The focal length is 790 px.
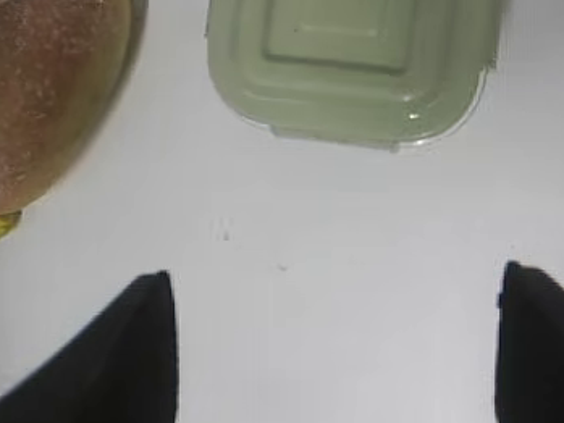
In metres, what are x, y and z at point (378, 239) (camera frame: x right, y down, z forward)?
(0.041, 0.012, 0.337)

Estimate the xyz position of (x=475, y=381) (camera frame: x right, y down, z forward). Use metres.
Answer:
(0.081, 0.071, 0.331)

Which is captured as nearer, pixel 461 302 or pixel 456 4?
pixel 456 4

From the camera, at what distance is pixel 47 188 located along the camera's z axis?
359 millimetres

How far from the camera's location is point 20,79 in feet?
1.03

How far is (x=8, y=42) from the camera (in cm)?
31.5

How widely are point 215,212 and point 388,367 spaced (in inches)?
4.02

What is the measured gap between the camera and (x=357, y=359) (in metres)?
0.35

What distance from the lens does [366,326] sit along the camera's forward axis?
343 millimetres

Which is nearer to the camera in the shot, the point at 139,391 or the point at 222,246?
the point at 139,391

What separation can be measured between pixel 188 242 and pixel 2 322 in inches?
4.15

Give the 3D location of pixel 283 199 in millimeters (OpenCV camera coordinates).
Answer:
(1, -5, 349)

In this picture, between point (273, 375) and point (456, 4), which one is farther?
point (273, 375)

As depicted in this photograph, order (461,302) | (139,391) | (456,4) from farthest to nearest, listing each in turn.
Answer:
(461,302) → (456,4) → (139,391)

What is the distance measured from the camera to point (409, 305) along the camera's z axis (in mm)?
336

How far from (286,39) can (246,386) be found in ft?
0.54

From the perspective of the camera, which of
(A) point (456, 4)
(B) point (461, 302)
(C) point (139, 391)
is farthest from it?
(B) point (461, 302)

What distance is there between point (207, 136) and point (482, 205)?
4.92 inches

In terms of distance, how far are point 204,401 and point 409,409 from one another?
0.09 metres

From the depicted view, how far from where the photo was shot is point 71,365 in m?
0.09

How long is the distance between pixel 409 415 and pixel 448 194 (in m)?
0.10

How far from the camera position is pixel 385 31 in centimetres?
26.9

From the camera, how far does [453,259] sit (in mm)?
328
